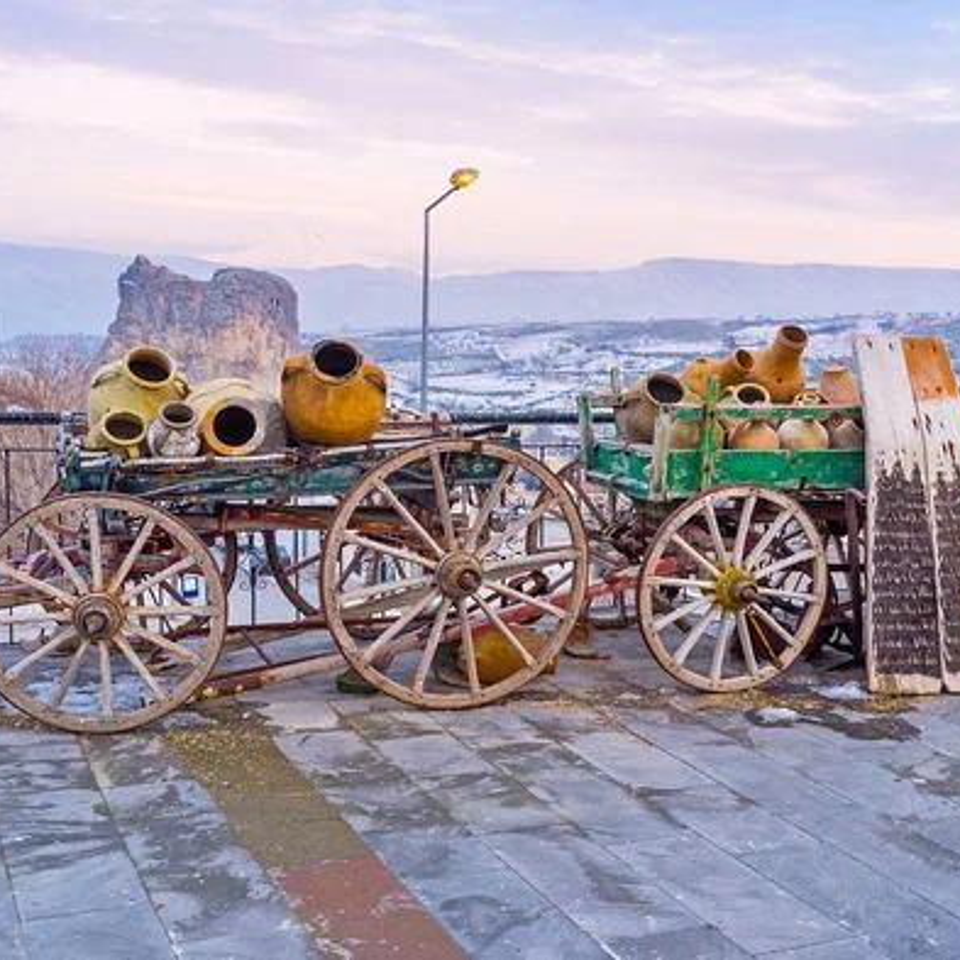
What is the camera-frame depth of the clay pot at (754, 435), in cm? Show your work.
Opposite edges: (728, 436), (779, 436)
Real size across the line of sight ≈ 22.3 cm
Size in pixels = 779 - 728 = 51 px
Focal length ≈ 1390 px
Distance from the camera = focal length * real size / size in pixels = 1390 * 22.3 / 51 = 607.8 cm
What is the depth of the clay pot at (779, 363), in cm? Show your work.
Opposite edges: (785, 323), (785, 404)
Real size across the line of sight ≈ 38.3 cm
Size in pixels = 404 - 323 = 81 px
Distance from the camera = focal length * real size / size in pixels = 1390 * 38.3 / 81 = 657.2 cm
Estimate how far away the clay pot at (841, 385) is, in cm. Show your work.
Opposite edges: (817, 388), (858, 388)
Real size across the line of sight ≈ 19.9 cm
Size in pixels = 858 - 817 = 41 px
Distance from the camera = focal length * real size / size in pixels = 1390 * 19.9 / 41 = 674.7 cm
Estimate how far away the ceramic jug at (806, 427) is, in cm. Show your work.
Opposite edges: (806, 390), (806, 450)
Real size across the line of sight ≈ 26.7 cm
Size in pixels = 450 - 390 = 60 px
Distance from the camera = focal length * real size / size in pixels = 1390 * 26.7 / 60 = 618.5 cm
